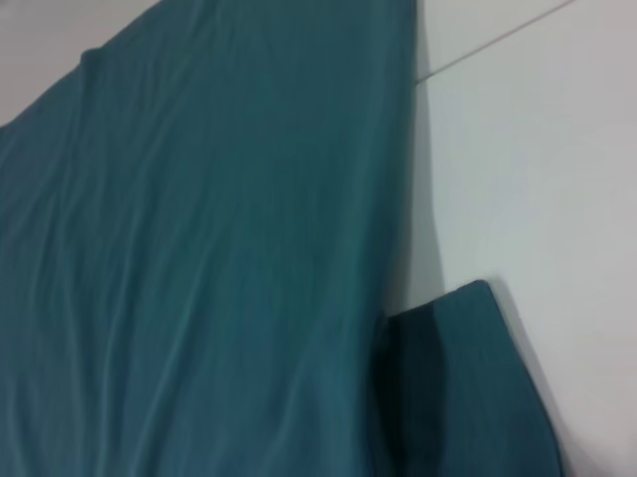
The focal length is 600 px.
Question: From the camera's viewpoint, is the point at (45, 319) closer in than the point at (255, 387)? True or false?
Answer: false

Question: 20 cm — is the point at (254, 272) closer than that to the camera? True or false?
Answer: false

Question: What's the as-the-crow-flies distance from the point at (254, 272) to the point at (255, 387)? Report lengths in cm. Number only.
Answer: 6.8

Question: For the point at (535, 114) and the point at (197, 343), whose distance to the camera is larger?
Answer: point at (197, 343)

